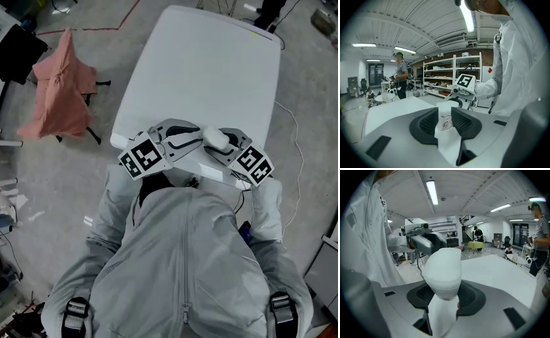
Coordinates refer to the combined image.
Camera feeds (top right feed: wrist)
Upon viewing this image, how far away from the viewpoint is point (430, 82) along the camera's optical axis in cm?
358.0

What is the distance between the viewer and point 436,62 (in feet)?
8.73

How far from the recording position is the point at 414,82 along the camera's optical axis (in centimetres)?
402.4

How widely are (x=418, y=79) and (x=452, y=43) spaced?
4.12 meters

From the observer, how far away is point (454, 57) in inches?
81.55

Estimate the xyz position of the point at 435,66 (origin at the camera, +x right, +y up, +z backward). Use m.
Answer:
(-0.514, 0.868, -2.568)

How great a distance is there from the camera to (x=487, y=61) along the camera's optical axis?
2.01m

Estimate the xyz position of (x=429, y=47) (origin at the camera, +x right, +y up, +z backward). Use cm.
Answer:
(-105.0, 241.4, -288.1)

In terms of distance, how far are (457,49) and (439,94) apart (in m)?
2.80

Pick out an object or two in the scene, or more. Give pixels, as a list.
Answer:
- person [400,75]

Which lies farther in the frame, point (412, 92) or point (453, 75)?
point (412, 92)

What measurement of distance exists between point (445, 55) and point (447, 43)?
1.01 m

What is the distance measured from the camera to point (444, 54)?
3.12 metres

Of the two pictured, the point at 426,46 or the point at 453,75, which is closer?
the point at 453,75

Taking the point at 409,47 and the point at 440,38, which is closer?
the point at 440,38

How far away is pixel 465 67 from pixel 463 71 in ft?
2.29

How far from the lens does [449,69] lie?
2.29m

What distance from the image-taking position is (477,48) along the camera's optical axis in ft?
7.02
